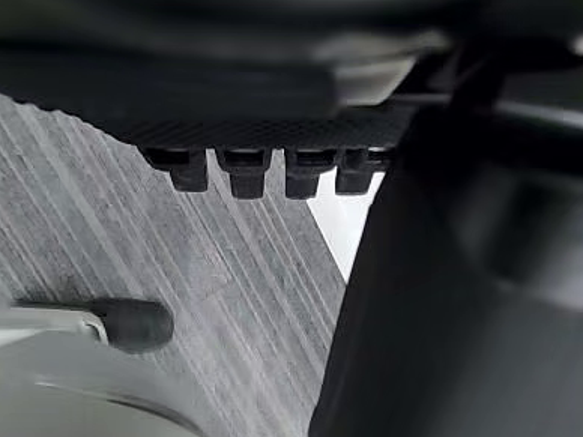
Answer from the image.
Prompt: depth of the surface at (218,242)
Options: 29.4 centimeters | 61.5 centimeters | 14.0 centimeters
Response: 61.5 centimeters

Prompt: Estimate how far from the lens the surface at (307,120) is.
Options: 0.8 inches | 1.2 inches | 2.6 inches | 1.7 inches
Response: 2.6 inches

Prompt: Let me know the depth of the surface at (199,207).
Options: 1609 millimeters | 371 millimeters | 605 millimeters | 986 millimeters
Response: 605 millimeters

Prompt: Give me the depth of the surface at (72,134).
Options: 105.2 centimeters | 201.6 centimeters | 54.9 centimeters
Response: 54.9 centimeters

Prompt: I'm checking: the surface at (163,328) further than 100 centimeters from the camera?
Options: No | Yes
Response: No

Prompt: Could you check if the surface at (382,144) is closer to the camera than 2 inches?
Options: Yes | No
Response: No

